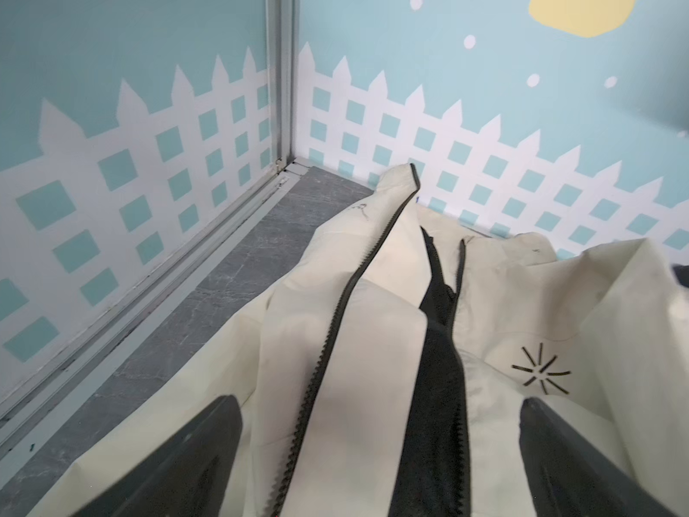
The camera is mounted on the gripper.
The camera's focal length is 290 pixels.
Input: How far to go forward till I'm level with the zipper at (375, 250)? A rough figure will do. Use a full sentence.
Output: The zipper at (375, 250) lies ahead of the gripper tips, along the gripper axis, by 20 centimetres.
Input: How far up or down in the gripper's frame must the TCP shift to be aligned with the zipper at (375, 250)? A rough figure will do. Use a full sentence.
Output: The up/down offset of the zipper at (375, 250) from the tool axis, in the gripper's frame, is 4 centimetres down.
